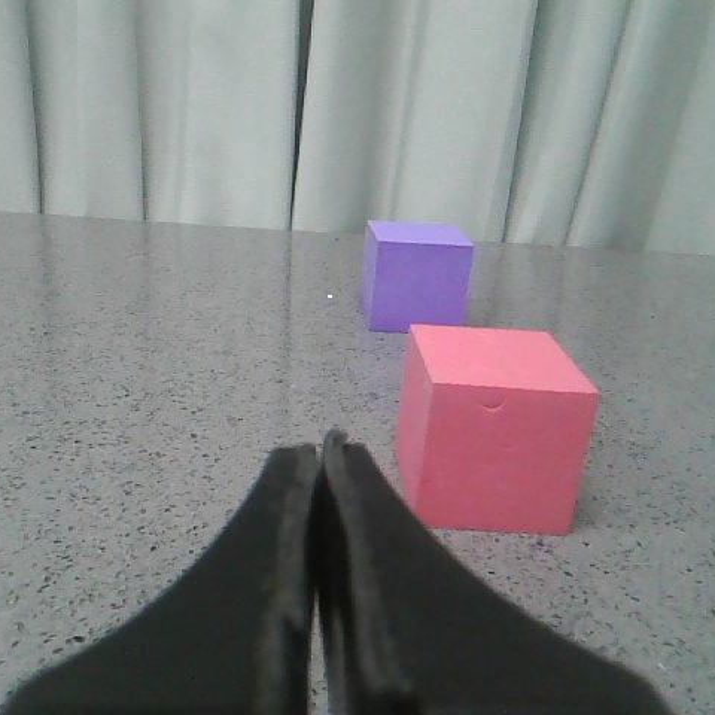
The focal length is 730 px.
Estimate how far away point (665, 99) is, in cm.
67.8
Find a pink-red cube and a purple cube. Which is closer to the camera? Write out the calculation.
Pink-red cube: pixel (499, 405), depth ≈ 26.3 cm
Purple cube: pixel (416, 264), depth ≈ 45.9 cm
Comparison: 26.3 < 45.9
Closer to the camera: pink-red cube
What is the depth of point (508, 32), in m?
0.630
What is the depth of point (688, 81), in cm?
67.6
